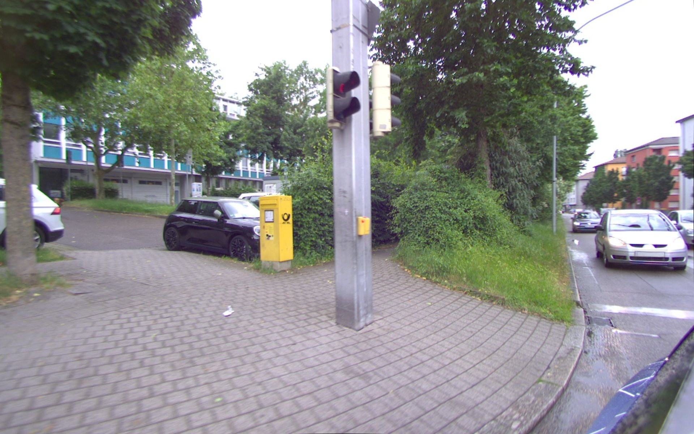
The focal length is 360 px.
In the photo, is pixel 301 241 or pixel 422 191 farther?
pixel 422 191

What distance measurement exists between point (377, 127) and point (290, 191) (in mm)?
3602

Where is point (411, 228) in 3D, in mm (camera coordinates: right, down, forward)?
(1528, 321, 7981)

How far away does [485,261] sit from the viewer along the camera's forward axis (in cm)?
643

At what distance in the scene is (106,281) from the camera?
18.1 feet

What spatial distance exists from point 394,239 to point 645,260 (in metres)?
6.44

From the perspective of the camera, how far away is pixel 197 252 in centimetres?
939

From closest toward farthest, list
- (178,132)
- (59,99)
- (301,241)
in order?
(59,99) → (301,241) → (178,132)

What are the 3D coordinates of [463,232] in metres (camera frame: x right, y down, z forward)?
(2.45, 0.38, 7.25)

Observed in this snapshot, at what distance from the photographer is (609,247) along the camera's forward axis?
965cm

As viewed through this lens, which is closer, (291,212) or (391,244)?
(291,212)

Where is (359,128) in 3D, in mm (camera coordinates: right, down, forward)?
(197, -929, 4130)

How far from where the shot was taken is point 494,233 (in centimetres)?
784

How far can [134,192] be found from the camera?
40332mm

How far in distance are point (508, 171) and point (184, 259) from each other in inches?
377

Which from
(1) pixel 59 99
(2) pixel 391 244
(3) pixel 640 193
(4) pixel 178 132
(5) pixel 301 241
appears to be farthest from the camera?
(3) pixel 640 193

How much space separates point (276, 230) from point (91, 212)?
17.6 m

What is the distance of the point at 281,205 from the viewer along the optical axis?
6665 millimetres

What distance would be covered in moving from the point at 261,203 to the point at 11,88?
3.78 m

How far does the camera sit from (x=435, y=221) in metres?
7.61

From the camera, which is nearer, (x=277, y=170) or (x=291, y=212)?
(x=291, y=212)

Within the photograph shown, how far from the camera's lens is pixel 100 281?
17.9 ft

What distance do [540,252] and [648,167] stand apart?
269ft
